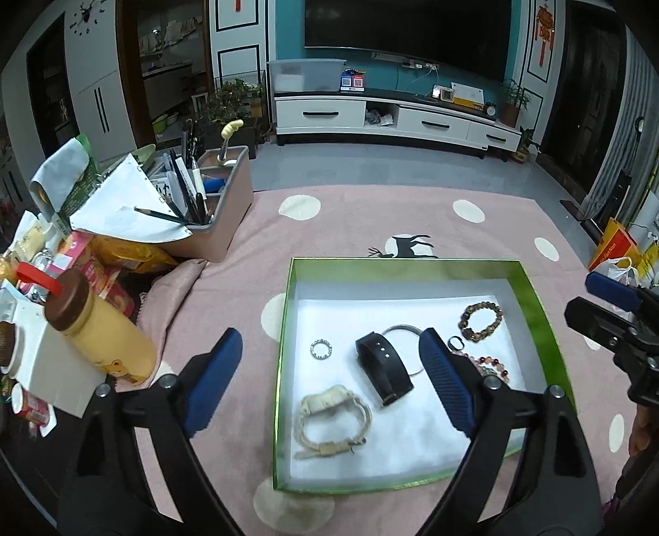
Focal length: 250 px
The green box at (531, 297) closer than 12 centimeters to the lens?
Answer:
No
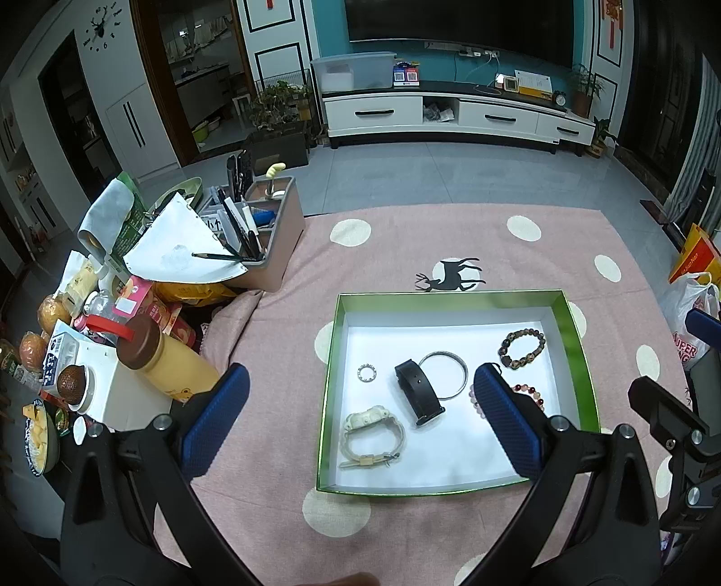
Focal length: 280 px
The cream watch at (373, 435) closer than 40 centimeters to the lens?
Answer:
Yes
